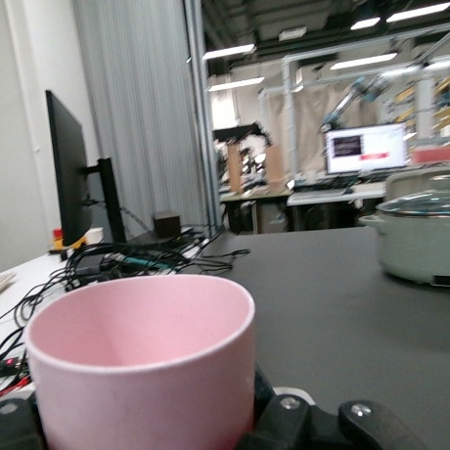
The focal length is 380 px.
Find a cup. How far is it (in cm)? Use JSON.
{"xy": [179, 366], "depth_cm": 8.8}
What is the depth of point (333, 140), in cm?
271.3
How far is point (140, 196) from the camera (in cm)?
273.4
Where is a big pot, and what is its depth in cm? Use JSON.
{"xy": [438, 230], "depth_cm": 65.7}
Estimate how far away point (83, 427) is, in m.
0.091
